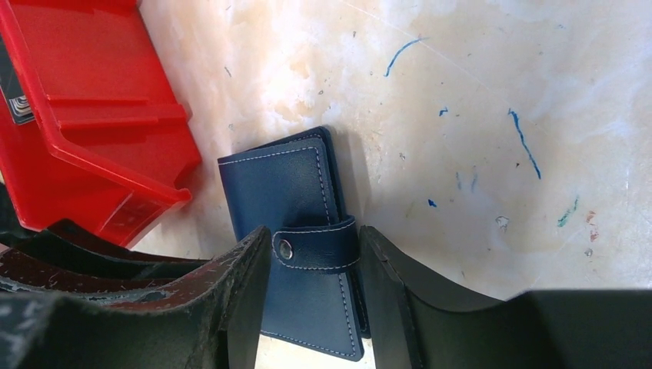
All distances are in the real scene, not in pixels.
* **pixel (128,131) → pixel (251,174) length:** 7.7 centimetres
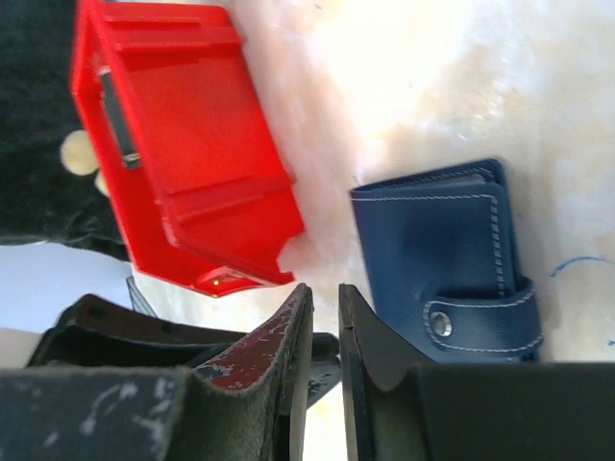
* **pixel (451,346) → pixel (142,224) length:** 23.5 centimetres
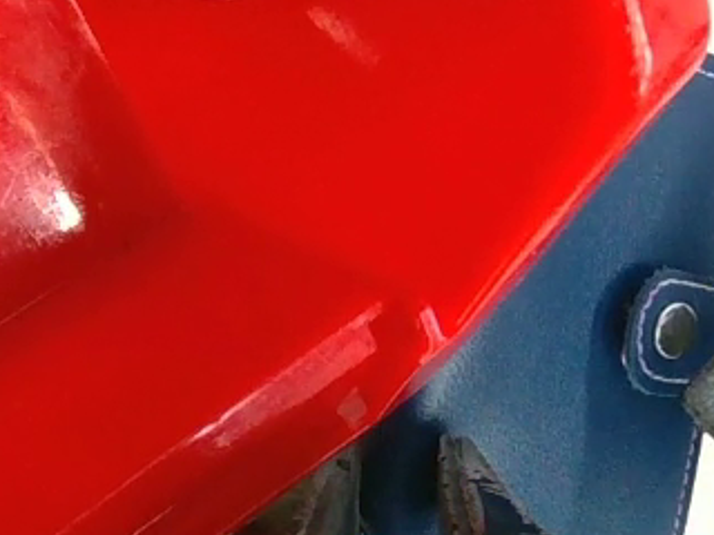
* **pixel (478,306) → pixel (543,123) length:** 2.0 centimetres
